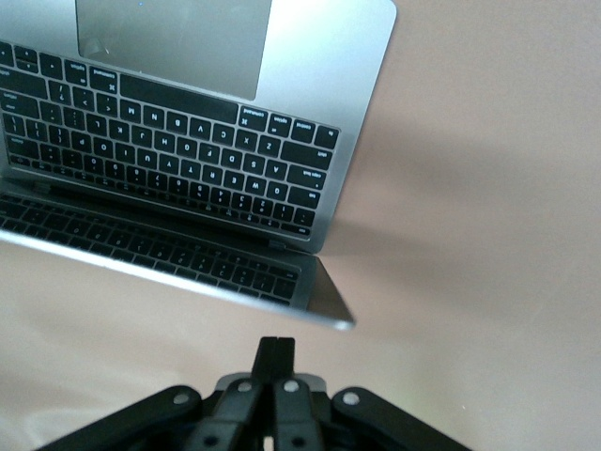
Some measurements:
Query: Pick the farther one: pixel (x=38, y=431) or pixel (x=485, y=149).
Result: Of pixel (x=38, y=431) and pixel (x=485, y=149), the more distant from the viewpoint is pixel (x=38, y=431).
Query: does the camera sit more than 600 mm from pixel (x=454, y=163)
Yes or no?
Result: no
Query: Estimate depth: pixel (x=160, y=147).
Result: The distance from the camera to pixel (x=160, y=147) is 302 mm.
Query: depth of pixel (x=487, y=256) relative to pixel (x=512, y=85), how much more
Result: The additional distance from the camera to pixel (x=487, y=256), beyond pixel (x=512, y=85), is 71 mm.
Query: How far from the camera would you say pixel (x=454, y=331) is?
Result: The camera sees pixel (x=454, y=331) at a depth of 386 mm.
